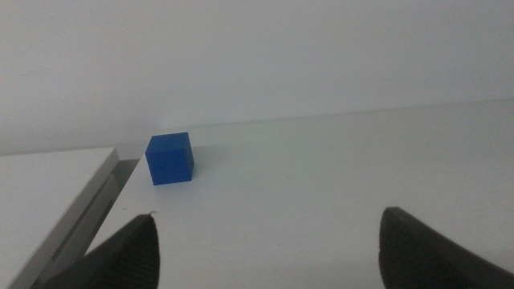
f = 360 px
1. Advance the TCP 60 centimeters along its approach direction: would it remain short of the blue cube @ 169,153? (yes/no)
No
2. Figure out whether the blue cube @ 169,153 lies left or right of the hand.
I'd say left.
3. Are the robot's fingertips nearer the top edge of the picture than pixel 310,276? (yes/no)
Yes.
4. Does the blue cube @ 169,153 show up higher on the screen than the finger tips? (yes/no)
Yes.
